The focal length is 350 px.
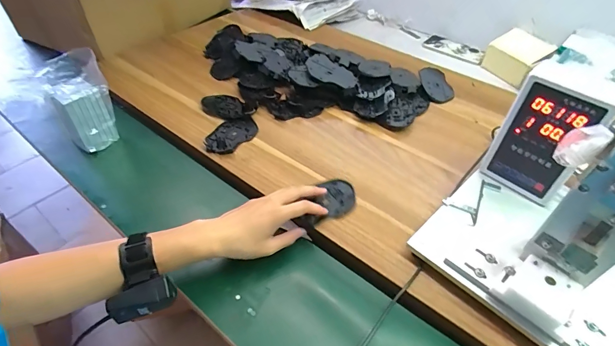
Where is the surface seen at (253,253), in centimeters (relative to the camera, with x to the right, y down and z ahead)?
(-7.1, 10.5, 46.2)

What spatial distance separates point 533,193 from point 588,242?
0.674ft

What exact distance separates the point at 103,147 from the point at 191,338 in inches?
27.76

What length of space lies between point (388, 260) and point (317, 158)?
0.219 metres

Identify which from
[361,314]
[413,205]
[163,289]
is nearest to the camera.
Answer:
[163,289]

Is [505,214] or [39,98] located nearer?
[505,214]

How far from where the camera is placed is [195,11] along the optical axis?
3.487ft

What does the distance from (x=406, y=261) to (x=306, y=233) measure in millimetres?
147

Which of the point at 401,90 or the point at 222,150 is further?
the point at 401,90

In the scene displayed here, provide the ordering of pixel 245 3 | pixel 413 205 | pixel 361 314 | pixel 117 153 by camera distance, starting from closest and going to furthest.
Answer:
pixel 361 314 → pixel 413 205 → pixel 117 153 → pixel 245 3

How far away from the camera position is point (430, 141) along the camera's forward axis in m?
0.685

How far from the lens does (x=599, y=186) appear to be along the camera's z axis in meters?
0.338

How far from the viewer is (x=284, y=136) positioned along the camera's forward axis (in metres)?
0.663

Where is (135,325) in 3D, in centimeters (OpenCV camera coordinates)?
(-52.0, 46.3, 106.9)

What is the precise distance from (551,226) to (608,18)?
1.318 metres

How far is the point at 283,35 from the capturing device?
0.982 meters

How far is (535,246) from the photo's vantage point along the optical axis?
1.415 ft

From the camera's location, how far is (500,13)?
4.537 ft

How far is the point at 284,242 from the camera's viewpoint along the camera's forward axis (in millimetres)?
492

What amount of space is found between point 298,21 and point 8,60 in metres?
0.744

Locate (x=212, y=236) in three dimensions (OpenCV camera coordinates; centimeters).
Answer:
(-12.0, 8.0, 44.5)

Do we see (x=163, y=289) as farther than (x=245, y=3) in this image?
No

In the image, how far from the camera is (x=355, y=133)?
2.239 feet
